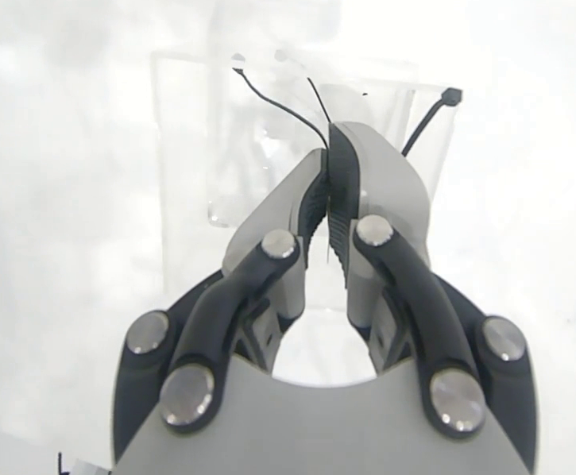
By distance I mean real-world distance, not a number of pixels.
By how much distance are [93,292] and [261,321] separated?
162mm

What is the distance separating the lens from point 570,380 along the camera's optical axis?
22.4cm

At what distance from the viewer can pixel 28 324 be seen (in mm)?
233

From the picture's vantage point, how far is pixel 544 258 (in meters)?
0.175

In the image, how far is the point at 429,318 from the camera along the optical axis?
7.2 centimetres

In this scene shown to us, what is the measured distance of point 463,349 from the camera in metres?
0.068

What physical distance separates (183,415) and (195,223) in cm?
12.4

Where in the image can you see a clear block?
[187,133]

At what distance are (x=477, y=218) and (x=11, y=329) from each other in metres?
0.259

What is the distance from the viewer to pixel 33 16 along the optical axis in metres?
0.130

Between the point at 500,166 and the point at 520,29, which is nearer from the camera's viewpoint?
the point at 520,29

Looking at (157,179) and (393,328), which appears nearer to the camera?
(393,328)

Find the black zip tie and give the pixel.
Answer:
(450, 96)

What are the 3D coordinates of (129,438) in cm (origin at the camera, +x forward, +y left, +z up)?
(7.3, 2.6, -3.1)

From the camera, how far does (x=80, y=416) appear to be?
0.278m

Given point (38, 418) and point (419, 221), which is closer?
point (419, 221)

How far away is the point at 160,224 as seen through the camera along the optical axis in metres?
0.185

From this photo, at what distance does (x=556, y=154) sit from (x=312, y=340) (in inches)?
6.34

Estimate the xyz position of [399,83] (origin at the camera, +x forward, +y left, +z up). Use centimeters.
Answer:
(13.1, -4.6, 6.3)
